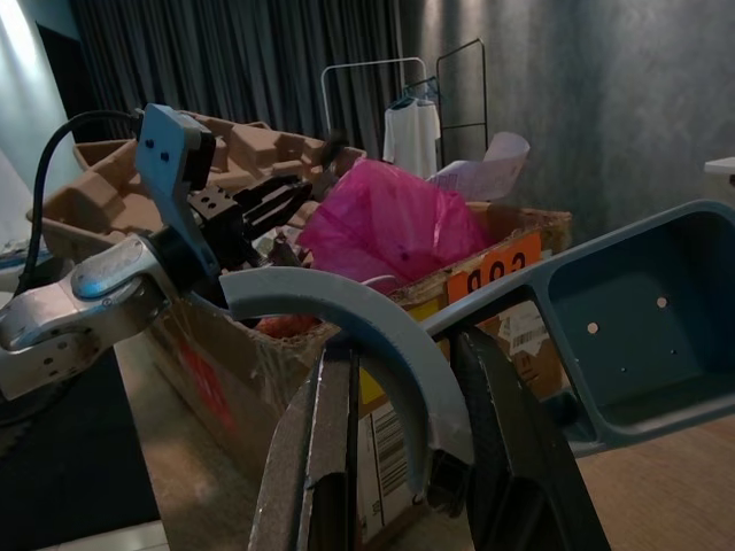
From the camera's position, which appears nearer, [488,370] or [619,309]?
[488,370]

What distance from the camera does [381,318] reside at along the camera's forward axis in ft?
0.287

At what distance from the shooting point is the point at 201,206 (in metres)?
0.333

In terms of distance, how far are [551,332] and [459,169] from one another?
1.070 ft

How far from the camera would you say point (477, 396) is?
7.9cm

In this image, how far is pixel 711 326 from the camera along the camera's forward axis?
117 millimetres

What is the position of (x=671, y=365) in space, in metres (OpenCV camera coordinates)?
(0.077, 0.024, 0.117)

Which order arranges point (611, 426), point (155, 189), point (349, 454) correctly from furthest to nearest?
1. point (155, 189)
2. point (611, 426)
3. point (349, 454)

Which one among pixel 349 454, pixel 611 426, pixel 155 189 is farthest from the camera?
pixel 155 189

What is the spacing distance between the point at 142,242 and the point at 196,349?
0.088 meters

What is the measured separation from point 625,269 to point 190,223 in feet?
0.863

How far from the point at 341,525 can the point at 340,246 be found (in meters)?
0.291

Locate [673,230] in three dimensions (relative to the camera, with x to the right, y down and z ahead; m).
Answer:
(0.075, -0.010, 0.113)

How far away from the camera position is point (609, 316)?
4.62 inches

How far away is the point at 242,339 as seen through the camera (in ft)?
0.855

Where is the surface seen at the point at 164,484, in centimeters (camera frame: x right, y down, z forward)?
(-16.6, 17.6, 37.9)

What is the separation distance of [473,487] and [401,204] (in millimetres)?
293

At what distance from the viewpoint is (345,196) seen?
34.7 centimetres

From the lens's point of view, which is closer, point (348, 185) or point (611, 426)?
point (611, 426)

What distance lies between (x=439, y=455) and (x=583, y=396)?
0.051 metres

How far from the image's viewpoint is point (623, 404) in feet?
0.378

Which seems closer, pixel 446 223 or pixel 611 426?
pixel 611 426

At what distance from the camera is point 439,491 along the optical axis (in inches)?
2.99
